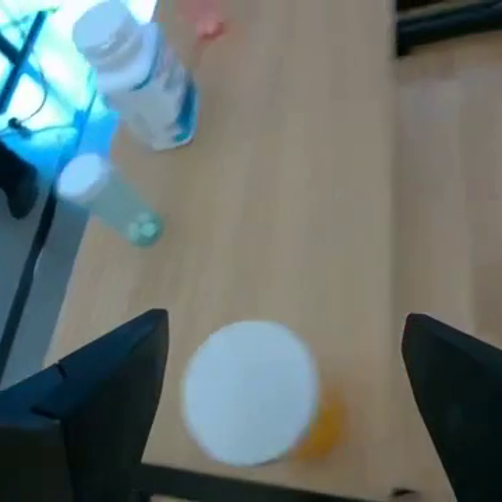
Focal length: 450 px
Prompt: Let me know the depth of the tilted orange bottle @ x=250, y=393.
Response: About 5.6 inches from the camera.

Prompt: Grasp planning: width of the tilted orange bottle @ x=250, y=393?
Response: About 1.8 inches, judging by the image.

